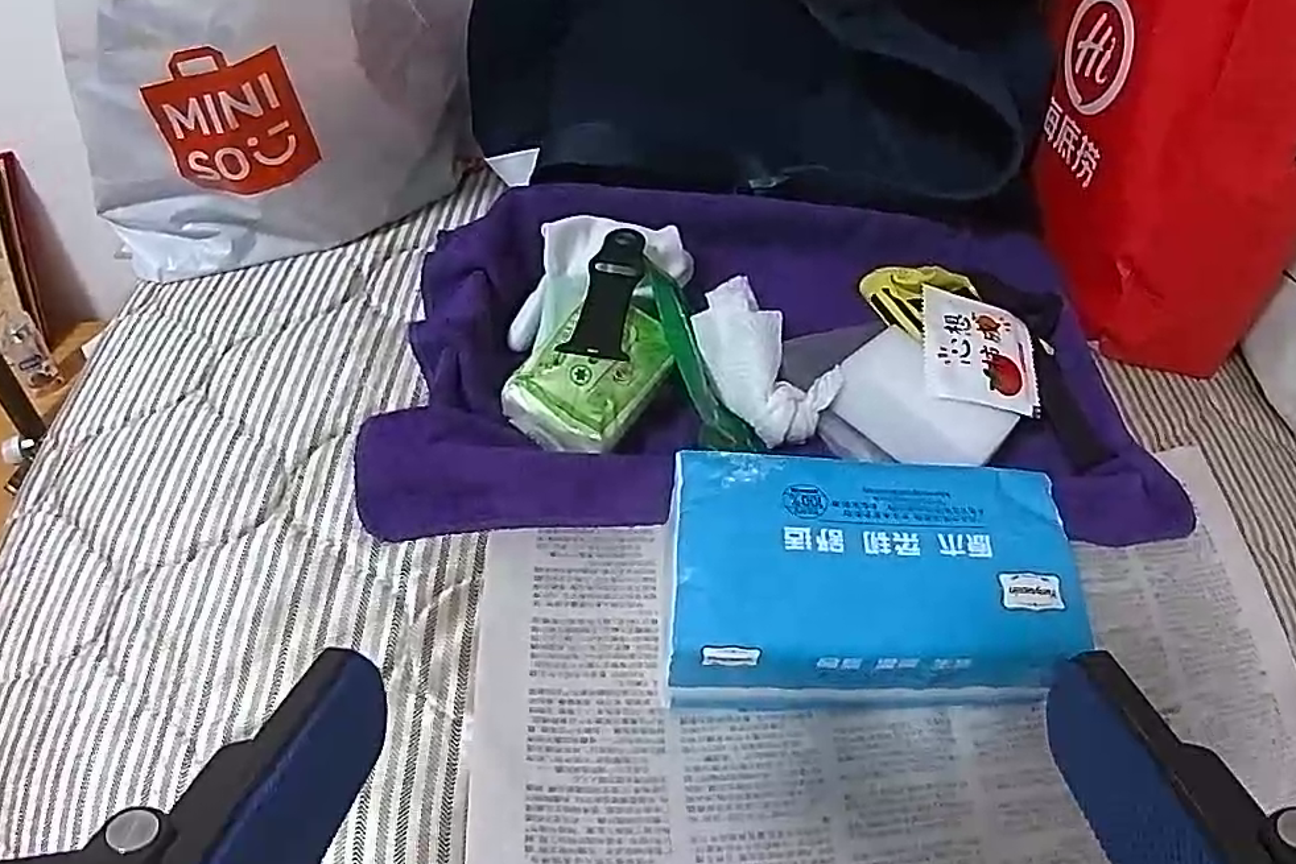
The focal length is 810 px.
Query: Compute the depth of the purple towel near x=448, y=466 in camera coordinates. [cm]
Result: 32.3 centimeters
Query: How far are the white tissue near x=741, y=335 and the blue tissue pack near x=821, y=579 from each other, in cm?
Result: 13.6 centimeters
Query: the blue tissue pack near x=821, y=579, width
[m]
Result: 0.091 meters
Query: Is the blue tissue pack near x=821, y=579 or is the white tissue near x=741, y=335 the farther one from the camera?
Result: the white tissue
